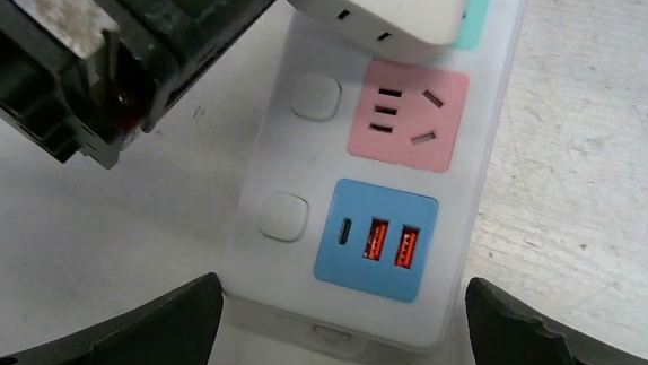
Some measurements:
[request] Ignoring left-right and up-down, how far ahead of the fingers along the gripper's axis is the white plug, in mm? Number only.
[reply] 35
[request] What advance is still needed to bring the fingertips level with the white power strip located at 362,190, in mm? Number only.
[reply] 22
[request] For the white plug, what's the left/right correction for the gripper, in mm? Number only. Count right as positive.
[reply] 16
